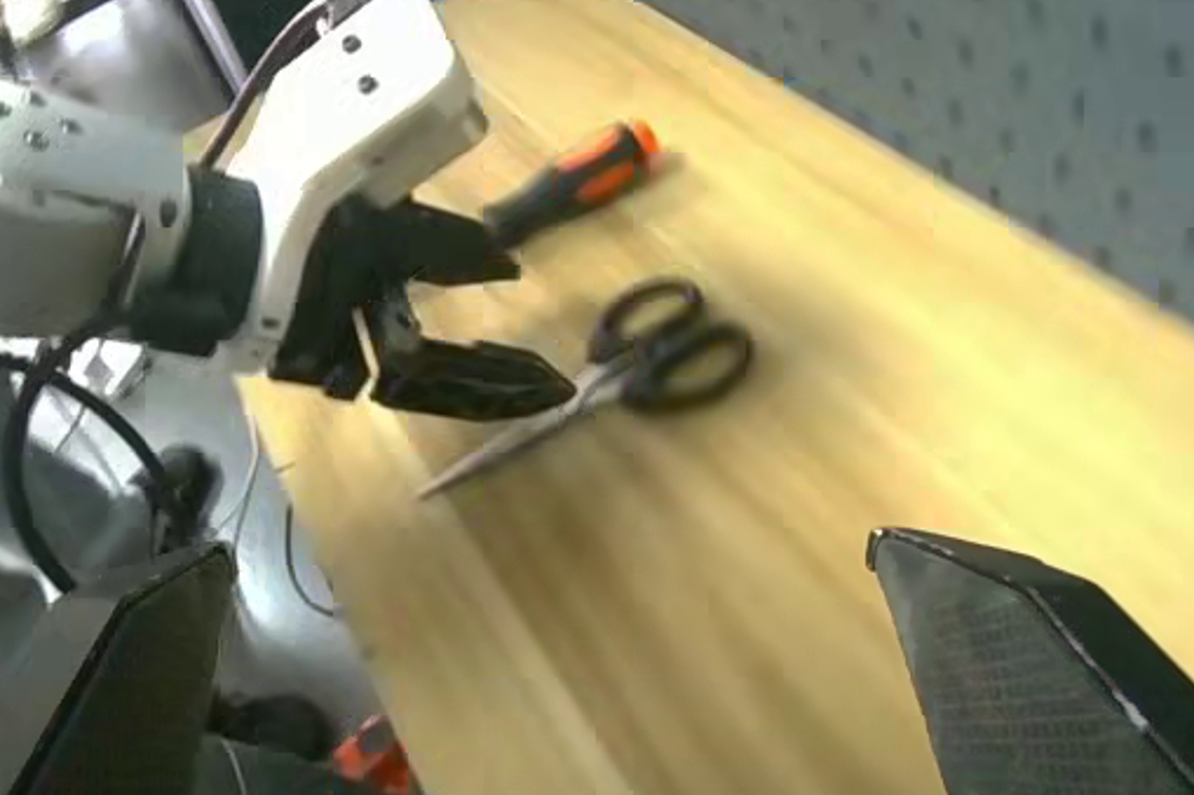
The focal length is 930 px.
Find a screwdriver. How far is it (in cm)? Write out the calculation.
Location: (601, 172)
Endpoints: (558, 158), (589, 211)
Apparent span = sqrt((589 - 558)^2 + (211 - 158)^2) = 61 px
True span ≈ 2.7 cm
Distance from the camera = focal length * true span / apparent span = 930 * 2.7 / 61 = 41.2 cm
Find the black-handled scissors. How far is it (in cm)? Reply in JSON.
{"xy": [657, 355], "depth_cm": 35.2}
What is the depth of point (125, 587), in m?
0.09
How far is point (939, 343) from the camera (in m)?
0.32
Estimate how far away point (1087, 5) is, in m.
0.27
